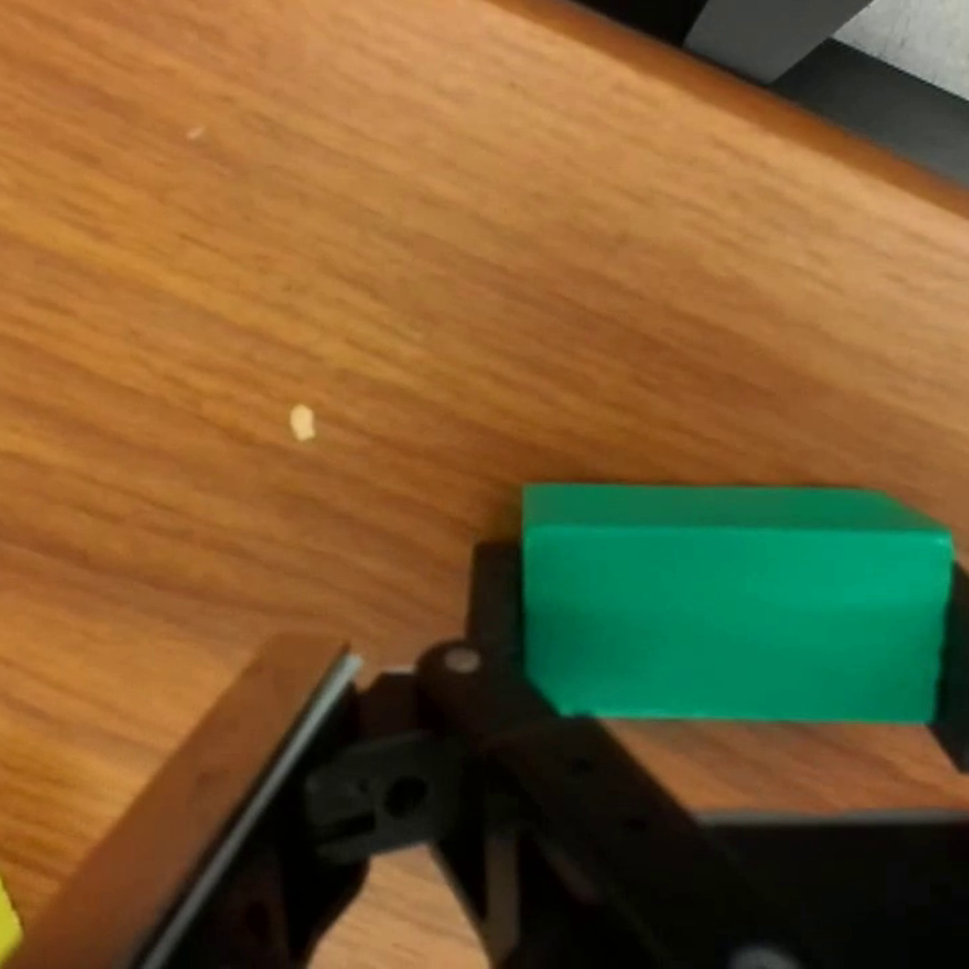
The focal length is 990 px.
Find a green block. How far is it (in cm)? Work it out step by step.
Location: (738, 621)
Opposite edges: (523, 600), (948, 607)
Size in pixels = sqrt((948 - 523)^2 + (607 - 600)^2) = 425 px
Physical size ≈ 6.1 cm
Distance = focal length * physical size / size in pixels = 990 * 6.1 / 425 = 14.2 cm
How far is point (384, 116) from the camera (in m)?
0.161
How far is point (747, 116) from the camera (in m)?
0.160
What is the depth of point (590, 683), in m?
0.146
